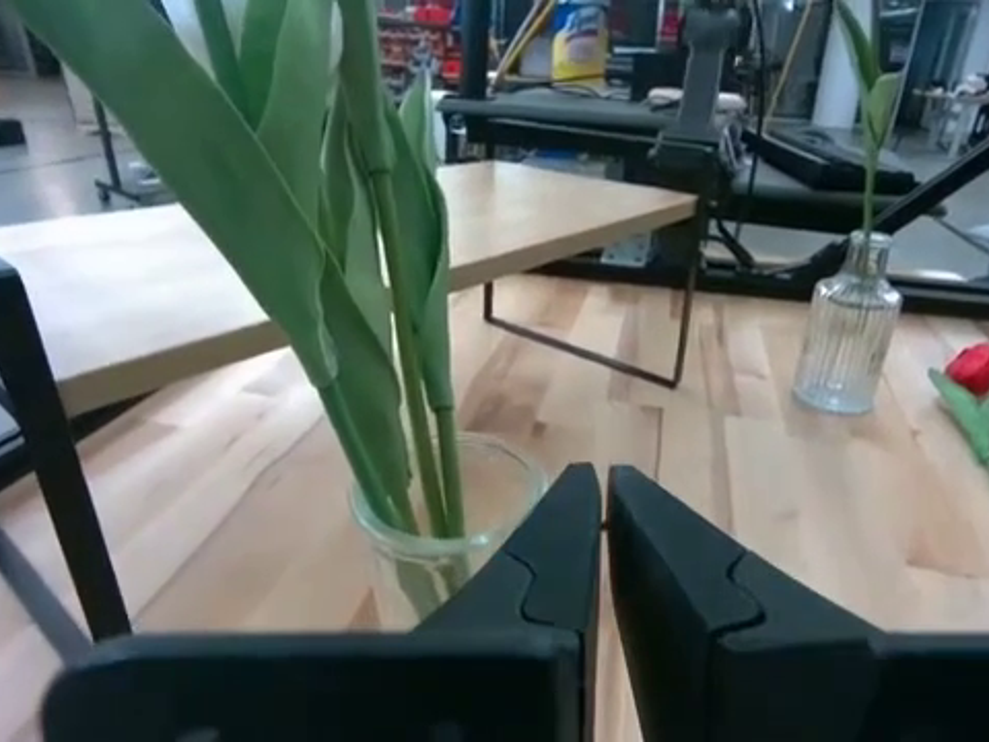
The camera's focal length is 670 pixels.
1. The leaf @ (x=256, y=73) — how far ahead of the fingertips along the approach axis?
Around 4.0 centimeters forward.
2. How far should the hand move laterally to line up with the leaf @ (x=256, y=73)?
6.4 centimeters left to line up with the leaf @ (x=256, y=73).
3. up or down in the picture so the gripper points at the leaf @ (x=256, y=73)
Needs to go up.
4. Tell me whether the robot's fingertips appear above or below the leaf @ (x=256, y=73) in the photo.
In the photo, the robot's fingertips are below the leaf @ (x=256, y=73).
